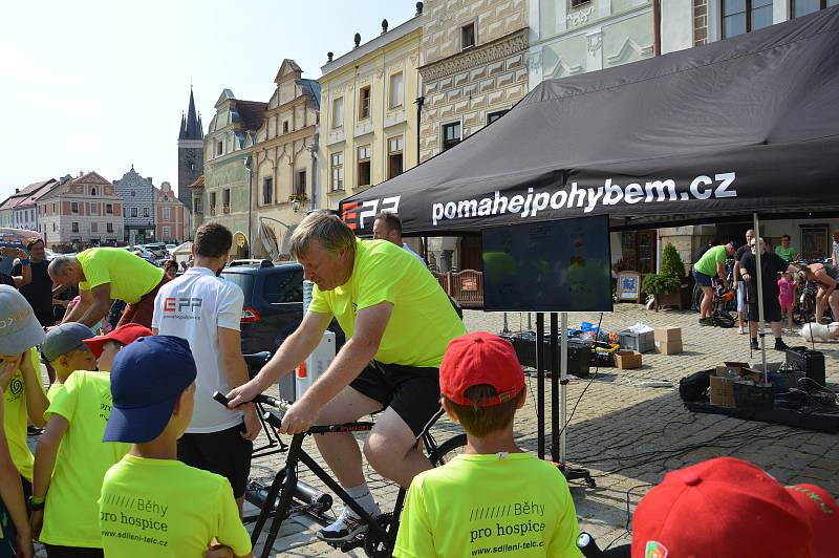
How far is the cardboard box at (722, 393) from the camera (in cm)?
701.6
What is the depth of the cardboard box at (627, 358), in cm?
966.4
